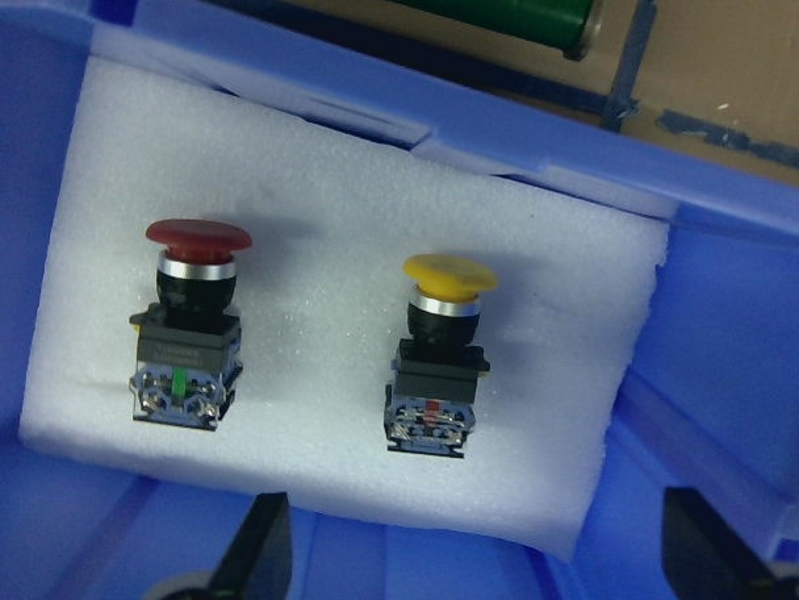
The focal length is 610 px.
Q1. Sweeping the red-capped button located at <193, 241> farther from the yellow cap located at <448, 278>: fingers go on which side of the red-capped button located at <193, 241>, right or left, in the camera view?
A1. Right

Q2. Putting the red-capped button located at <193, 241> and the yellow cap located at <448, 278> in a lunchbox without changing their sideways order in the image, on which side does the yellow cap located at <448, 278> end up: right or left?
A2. Right

